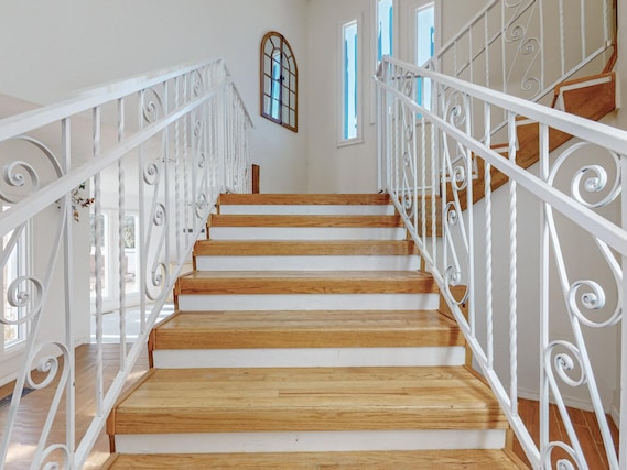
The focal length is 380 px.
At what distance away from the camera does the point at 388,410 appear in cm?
108

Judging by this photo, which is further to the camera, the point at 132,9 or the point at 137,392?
the point at 132,9

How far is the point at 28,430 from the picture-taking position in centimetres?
250

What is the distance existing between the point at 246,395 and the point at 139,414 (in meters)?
0.30

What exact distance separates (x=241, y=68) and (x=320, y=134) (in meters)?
1.44

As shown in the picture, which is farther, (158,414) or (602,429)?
(158,414)

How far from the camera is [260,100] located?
440 cm

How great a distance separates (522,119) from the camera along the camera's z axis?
2.21 m

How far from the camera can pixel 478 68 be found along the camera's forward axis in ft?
12.5

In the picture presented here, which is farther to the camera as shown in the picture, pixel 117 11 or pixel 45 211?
pixel 45 211

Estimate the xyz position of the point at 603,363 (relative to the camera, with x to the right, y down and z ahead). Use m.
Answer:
(1.68, 0.75, 2.21)

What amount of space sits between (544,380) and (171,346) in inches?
45.3

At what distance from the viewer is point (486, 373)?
1.17 meters

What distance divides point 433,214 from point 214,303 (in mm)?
1025

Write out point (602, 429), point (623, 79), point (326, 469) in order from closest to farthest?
point (602, 429)
point (326, 469)
point (623, 79)

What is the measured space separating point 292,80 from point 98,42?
2.75 meters

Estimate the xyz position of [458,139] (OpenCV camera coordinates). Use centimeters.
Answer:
(50, -33, 129)

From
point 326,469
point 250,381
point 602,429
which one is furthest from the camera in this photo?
point 250,381

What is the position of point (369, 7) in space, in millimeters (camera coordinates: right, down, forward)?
(685, -2791, 4616)

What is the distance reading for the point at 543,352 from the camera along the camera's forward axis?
926 mm

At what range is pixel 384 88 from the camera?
2369mm

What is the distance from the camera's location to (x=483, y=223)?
2.20 meters

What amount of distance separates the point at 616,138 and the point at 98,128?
45.8 inches
